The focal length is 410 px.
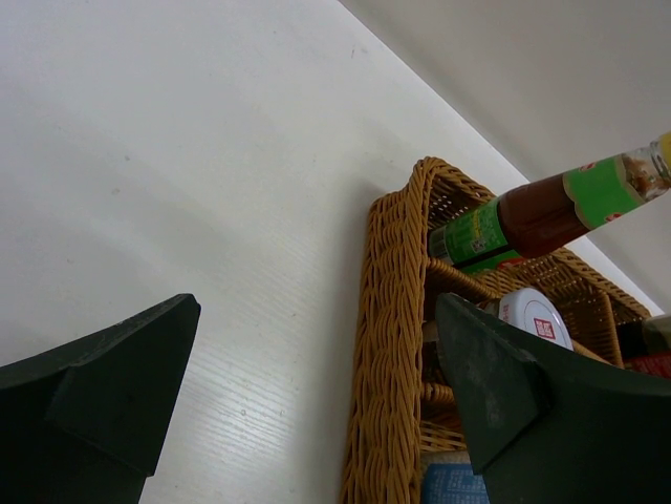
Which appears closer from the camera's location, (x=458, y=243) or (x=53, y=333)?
(x=53, y=333)

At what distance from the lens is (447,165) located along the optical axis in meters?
0.330

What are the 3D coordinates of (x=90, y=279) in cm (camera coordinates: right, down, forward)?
(-12.1, 1.1, 20.7)

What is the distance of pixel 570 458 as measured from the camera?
68 mm

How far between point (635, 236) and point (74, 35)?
751 mm

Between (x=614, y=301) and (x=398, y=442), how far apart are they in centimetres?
36.5

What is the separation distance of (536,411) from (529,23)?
1.669 feet

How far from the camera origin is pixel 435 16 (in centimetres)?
47.4

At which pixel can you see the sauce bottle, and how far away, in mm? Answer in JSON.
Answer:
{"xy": [545, 210], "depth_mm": 265}

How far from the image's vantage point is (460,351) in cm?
12.3

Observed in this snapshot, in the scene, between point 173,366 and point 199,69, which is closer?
point 173,366

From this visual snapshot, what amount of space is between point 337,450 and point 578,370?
7.97 inches

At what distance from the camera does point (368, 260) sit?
0.315 m

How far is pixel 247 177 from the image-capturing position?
0.289m

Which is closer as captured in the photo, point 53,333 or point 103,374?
point 103,374

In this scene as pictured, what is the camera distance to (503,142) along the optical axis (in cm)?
56.7

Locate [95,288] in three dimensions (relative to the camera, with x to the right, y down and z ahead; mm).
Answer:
(-118, 16, 207)

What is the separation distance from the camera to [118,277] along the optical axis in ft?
0.706
